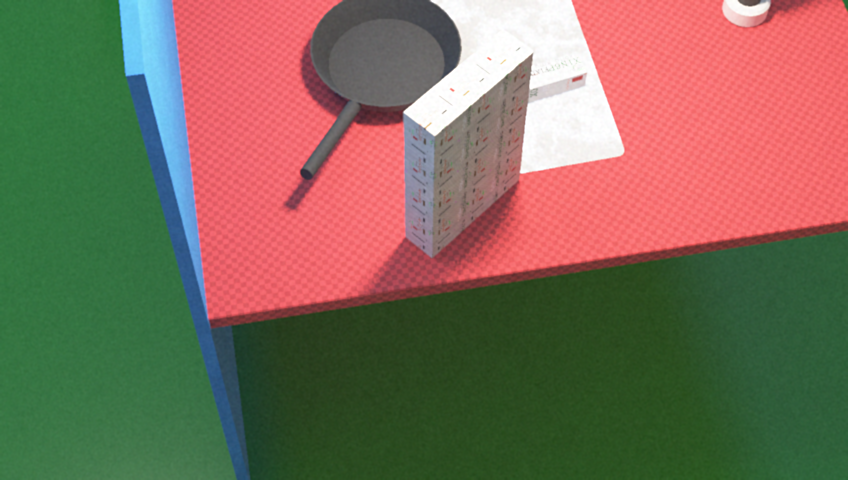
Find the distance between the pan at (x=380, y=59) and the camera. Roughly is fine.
2.3 metres
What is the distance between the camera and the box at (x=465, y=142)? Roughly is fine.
1.9 metres
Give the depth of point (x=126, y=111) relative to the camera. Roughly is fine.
3.0 metres
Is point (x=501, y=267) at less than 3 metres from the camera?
Yes
